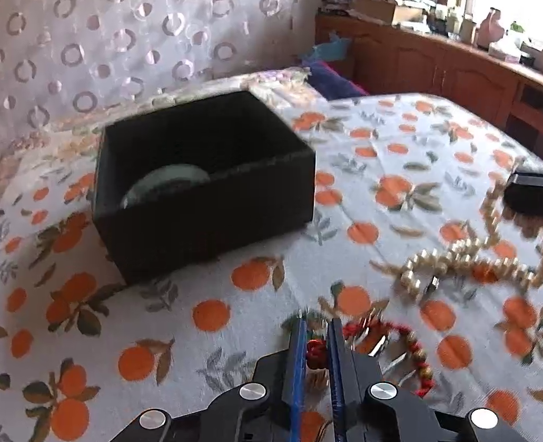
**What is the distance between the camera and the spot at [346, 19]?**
169.7 centimetres

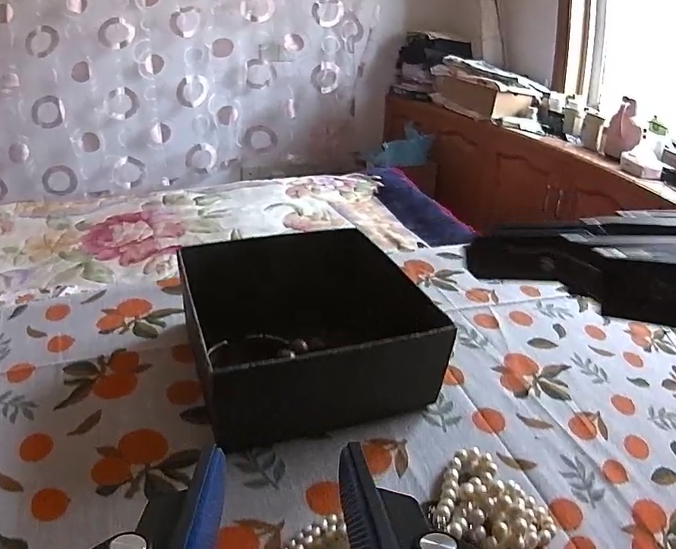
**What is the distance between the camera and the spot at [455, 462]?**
21.8 centimetres

